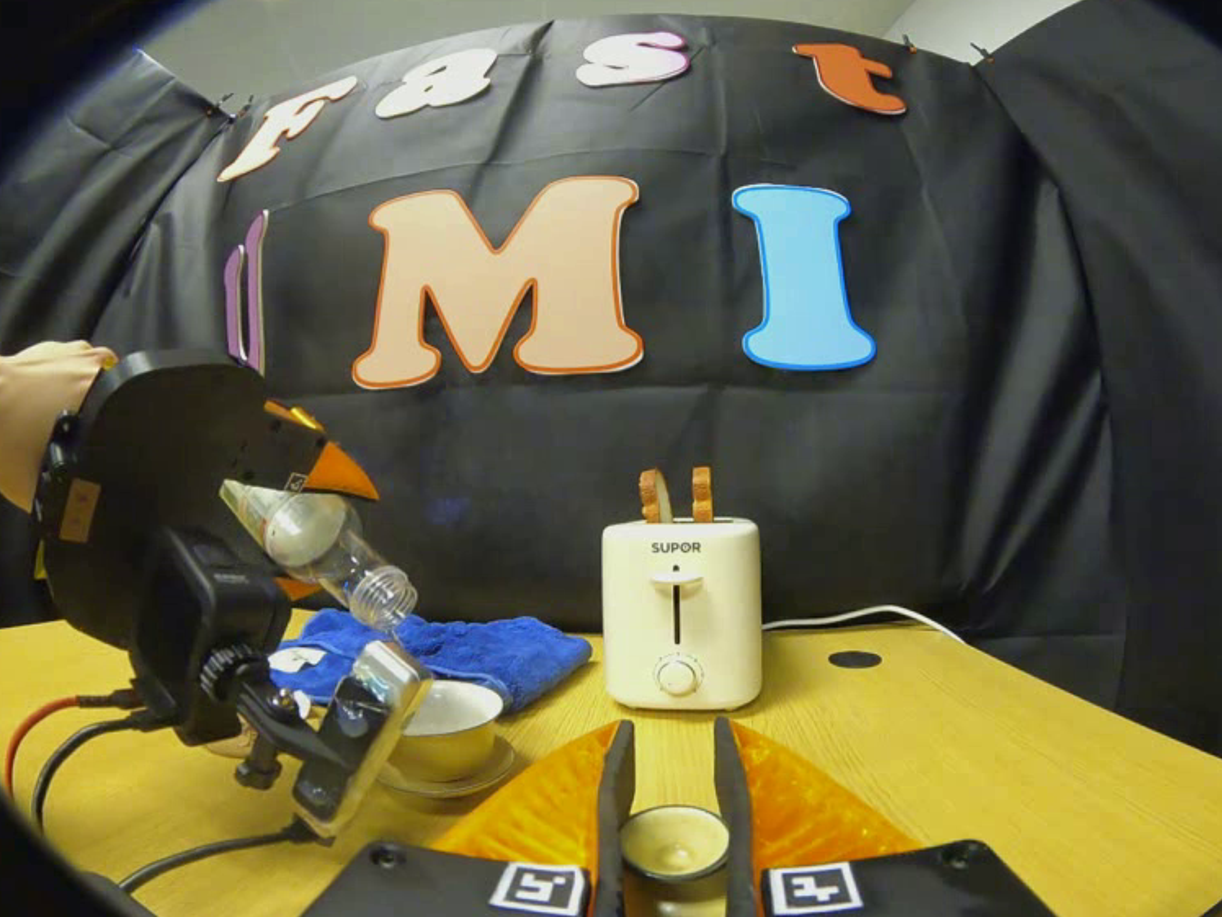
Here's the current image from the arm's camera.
- Please report the distance between the lens and the white toaster. Give it in centimetres.
- Looks like 38.1cm.
- How broad is the white toaster in centimetres?
- I'd say 12.3cm.
